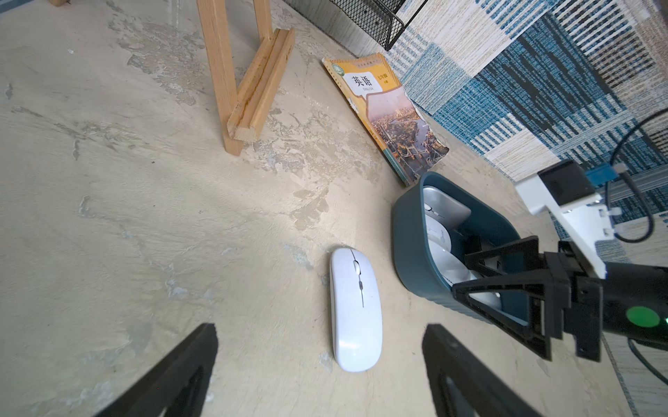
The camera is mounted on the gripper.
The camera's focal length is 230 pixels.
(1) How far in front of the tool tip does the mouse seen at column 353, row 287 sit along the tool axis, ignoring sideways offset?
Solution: Approximately 4.3 in.
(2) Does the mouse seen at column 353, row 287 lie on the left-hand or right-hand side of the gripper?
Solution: Right, that's it.
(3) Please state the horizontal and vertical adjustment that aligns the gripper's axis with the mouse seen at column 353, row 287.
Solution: Shift 1.2 in to the right and 3.4 in down.
